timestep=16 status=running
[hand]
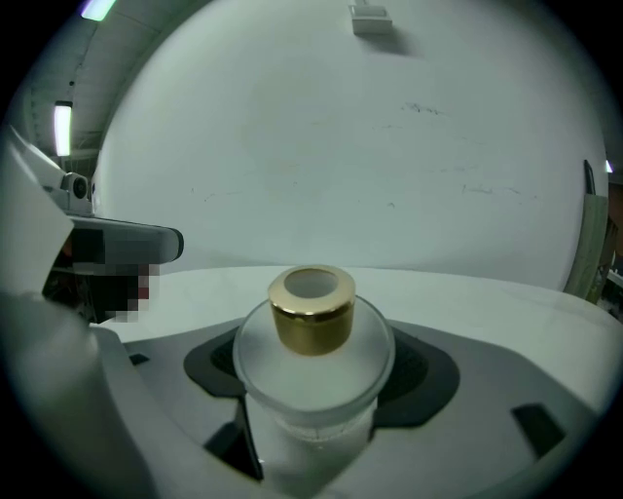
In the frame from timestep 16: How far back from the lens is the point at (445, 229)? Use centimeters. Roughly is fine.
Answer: About 23 cm
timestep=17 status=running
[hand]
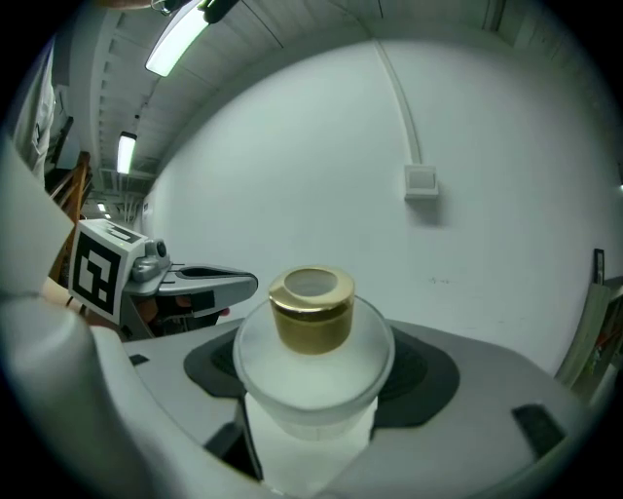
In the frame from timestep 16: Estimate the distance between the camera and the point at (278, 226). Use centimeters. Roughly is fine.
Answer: About 32 cm
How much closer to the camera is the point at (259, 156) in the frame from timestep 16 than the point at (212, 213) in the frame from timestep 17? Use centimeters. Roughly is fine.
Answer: 45 cm
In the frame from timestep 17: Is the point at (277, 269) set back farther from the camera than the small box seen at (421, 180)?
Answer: Yes
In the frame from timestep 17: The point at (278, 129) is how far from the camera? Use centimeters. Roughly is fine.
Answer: About 51 cm
